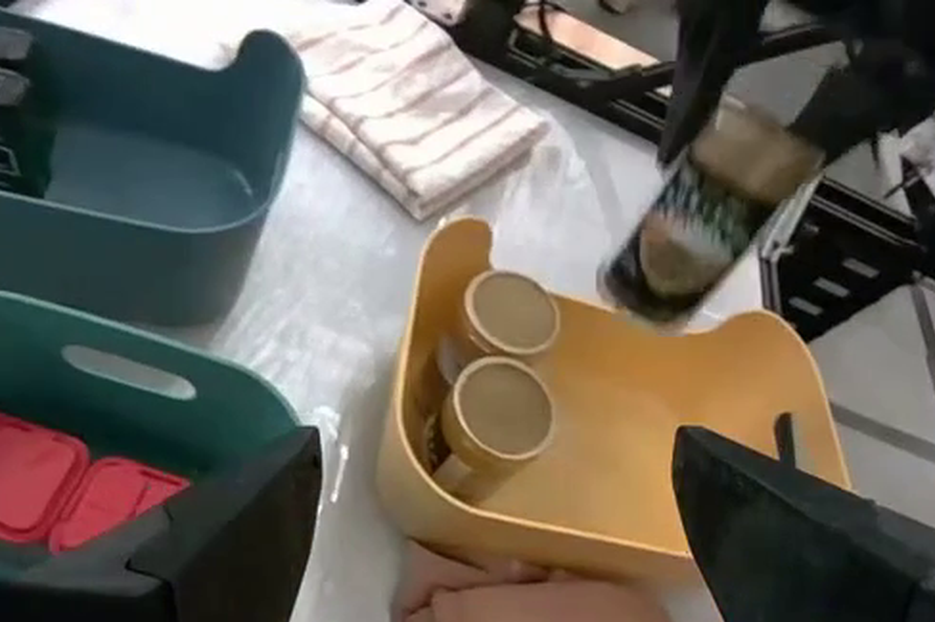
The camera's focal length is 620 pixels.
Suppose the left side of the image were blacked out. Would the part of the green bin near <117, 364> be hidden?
Yes
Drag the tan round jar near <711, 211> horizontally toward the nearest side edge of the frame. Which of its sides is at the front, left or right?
Right
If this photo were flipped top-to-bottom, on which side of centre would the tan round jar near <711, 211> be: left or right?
Right
